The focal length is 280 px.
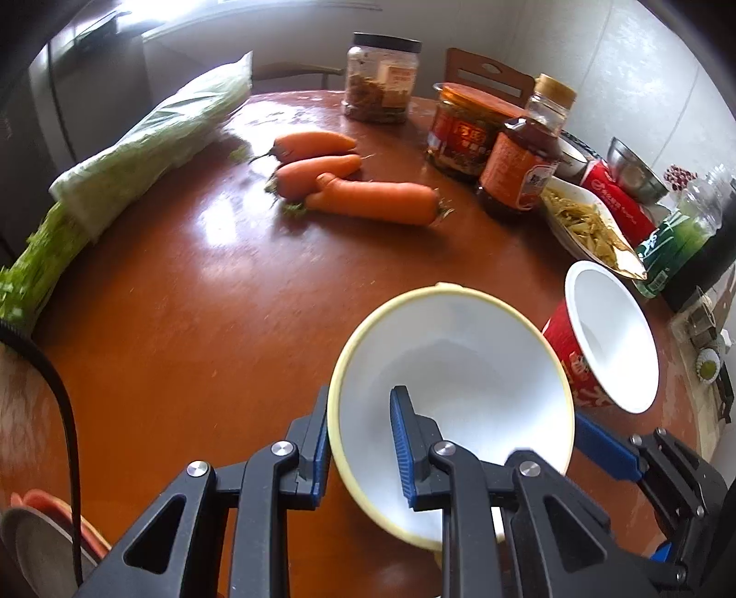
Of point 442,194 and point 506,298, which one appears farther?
point 442,194

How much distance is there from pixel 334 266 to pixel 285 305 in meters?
0.043

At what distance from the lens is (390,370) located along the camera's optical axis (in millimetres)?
128

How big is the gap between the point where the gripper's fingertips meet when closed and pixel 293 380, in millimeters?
40

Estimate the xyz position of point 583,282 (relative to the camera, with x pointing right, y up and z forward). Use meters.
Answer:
(0.148, 0.027, 0.149)

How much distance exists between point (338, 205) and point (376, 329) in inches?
4.69

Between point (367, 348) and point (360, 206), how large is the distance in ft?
0.396

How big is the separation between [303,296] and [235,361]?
0.186 ft

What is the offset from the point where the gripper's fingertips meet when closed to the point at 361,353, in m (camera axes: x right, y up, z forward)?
(-0.001, 0.022, -0.016)

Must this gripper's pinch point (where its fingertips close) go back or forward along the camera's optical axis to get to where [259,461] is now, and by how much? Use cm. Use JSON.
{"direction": "back", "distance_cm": 5.9}

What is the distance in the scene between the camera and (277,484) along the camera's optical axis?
0.064 meters

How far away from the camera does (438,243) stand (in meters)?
0.208

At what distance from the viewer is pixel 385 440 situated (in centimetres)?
11.9

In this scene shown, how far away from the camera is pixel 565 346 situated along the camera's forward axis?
13.7cm

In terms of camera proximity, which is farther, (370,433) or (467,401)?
(467,401)

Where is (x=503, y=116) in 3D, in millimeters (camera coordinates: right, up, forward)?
(130, 193, 188)

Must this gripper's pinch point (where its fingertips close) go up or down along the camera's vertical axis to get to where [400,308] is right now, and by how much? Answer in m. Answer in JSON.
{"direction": "up", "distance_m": 0.041}

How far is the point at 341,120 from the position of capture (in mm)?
318

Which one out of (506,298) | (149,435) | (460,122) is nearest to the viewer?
(149,435)

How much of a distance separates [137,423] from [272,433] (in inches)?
3.33

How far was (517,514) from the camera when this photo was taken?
0.054 m

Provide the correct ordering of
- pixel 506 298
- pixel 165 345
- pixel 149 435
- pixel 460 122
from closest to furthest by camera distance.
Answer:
pixel 149 435 → pixel 165 345 → pixel 506 298 → pixel 460 122

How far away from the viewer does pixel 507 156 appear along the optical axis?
0.616ft

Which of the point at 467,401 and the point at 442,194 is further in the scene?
the point at 442,194

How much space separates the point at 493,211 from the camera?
235 millimetres

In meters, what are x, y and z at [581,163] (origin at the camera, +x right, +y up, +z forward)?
(0.320, 0.236, 0.275)

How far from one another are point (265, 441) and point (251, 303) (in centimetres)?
8.2
